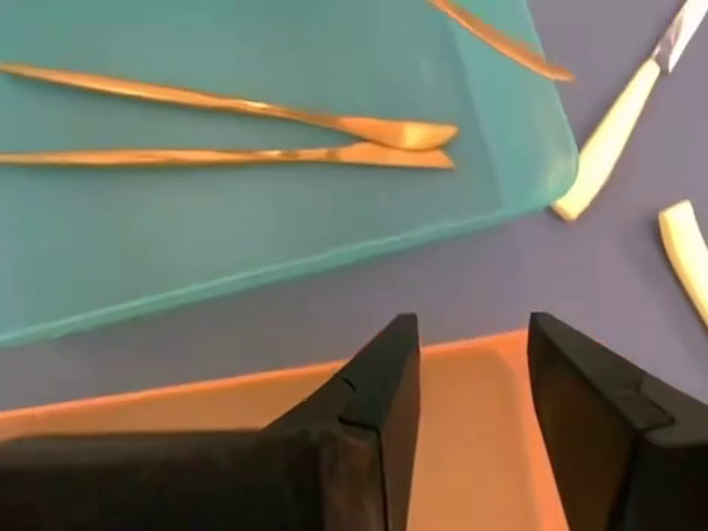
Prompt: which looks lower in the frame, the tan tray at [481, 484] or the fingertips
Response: the tan tray at [481, 484]

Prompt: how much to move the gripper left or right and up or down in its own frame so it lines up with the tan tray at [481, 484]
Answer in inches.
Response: right by 0.7, down by 4.8

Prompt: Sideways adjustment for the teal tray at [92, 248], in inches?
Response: left by 6.4

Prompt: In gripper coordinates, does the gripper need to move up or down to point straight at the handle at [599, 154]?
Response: up

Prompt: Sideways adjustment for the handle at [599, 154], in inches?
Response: right by 3.3

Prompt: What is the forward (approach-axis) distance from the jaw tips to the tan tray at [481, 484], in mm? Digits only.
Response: 81

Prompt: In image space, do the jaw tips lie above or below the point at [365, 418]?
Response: above

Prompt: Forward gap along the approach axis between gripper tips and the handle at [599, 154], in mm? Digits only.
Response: 166

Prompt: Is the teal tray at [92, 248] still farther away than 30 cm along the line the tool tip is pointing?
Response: no

